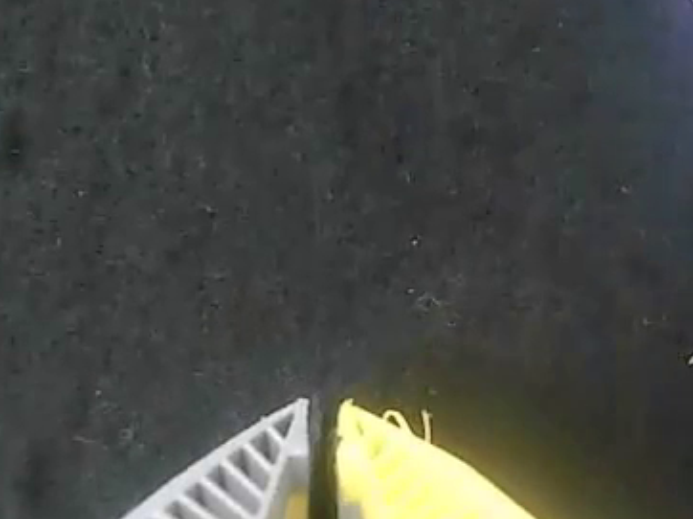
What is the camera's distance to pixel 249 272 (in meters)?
0.16

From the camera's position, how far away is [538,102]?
16.3 centimetres

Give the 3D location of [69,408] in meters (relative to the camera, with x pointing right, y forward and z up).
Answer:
(-0.050, 0.162, -0.027)

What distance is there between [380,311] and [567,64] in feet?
0.19

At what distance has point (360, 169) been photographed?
165mm

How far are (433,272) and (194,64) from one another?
0.06 meters

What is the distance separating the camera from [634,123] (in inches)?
6.30

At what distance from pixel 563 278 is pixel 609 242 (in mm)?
11

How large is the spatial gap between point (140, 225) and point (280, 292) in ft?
0.10

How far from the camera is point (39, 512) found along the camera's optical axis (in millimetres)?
157

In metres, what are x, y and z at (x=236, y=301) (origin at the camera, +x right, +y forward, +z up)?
(-0.020, 0.163, -0.008)

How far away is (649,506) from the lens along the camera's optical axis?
0.14 meters

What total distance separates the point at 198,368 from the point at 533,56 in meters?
0.09

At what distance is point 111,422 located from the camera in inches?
6.30

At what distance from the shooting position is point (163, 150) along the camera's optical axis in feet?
0.56

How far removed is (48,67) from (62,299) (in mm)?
48

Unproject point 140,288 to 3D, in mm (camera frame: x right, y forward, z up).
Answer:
(-38, 166, -5)

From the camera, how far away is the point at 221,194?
168 mm
